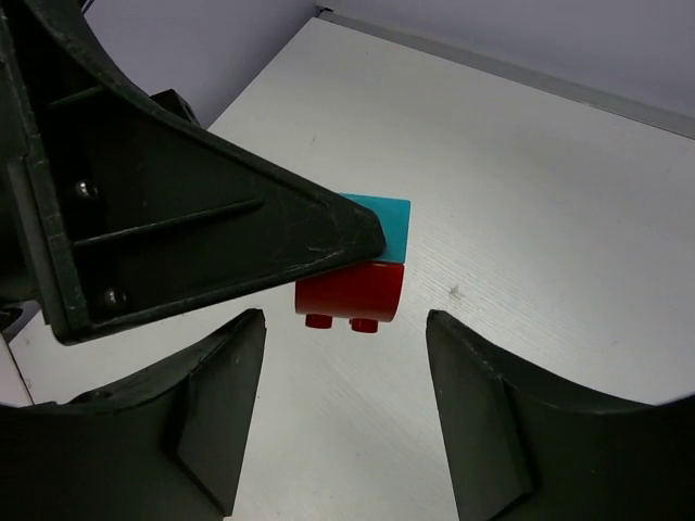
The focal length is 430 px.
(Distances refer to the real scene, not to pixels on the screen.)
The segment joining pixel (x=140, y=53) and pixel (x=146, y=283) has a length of 619 millimetres.
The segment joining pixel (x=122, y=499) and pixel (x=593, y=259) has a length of 421 millimetres.
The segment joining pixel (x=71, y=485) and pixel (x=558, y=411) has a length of 64 millimetres.
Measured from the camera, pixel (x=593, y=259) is 390 millimetres away.
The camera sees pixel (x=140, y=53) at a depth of 603 millimetres.
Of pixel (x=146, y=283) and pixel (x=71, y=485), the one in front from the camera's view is pixel (x=71, y=485).
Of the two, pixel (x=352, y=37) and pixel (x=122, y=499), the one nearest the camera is pixel (x=122, y=499).
